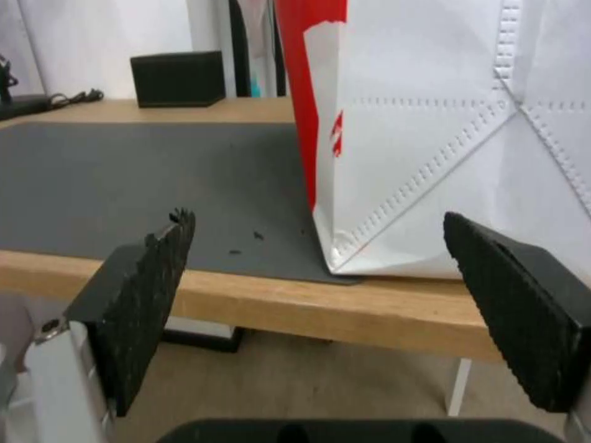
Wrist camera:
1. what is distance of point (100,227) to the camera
32.6 cm.
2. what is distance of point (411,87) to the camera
20.2 cm.
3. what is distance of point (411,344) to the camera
24.7 cm.
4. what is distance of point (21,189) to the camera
41.2 cm.
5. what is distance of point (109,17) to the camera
86.2 cm.
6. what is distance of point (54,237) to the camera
31.6 cm.
